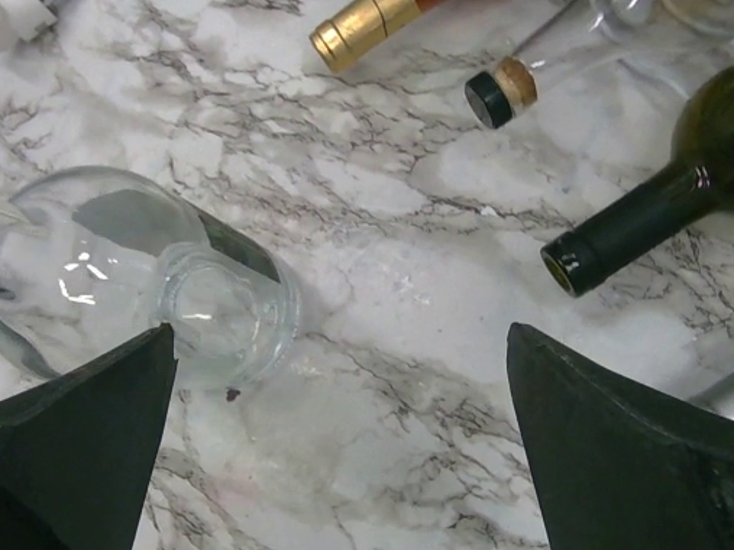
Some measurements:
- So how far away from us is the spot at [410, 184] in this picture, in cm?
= 34
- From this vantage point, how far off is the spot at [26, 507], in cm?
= 8
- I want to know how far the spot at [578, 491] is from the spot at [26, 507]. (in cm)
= 9
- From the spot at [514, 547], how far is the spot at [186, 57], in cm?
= 38
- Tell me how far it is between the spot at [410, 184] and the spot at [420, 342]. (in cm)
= 10
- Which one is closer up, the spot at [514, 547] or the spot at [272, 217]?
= spot at [514, 547]
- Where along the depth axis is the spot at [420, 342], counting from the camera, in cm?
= 33
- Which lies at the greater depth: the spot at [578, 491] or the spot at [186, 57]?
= spot at [186, 57]
